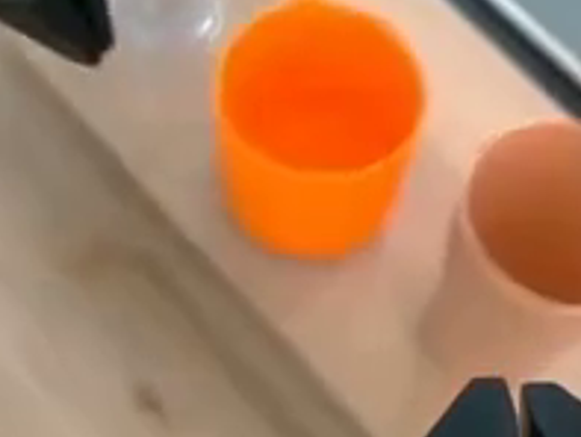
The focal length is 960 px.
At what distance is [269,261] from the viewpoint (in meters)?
0.459

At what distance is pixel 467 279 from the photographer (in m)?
0.348

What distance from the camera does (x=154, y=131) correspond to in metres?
0.488

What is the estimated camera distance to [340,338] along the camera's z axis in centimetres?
44.2

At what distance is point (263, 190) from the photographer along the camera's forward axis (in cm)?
40.4

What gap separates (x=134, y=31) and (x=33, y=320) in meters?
0.153

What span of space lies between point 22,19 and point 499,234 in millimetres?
203

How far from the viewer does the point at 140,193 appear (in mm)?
522

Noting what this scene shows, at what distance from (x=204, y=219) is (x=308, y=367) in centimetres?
8.7

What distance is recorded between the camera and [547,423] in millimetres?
91

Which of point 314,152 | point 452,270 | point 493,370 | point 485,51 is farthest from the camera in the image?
point 485,51

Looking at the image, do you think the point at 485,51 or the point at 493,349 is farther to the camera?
the point at 485,51

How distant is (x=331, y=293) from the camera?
45.2 cm

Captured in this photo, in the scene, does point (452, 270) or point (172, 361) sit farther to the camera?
point (172, 361)

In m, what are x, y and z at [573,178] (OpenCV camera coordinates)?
(0.108, -0.015, 0.354)

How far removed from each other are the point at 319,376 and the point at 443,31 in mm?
205

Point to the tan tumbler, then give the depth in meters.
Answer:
[558,214], 0.370 meters

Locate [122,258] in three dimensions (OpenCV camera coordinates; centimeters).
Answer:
(-8.2, 2.1, 50.5)
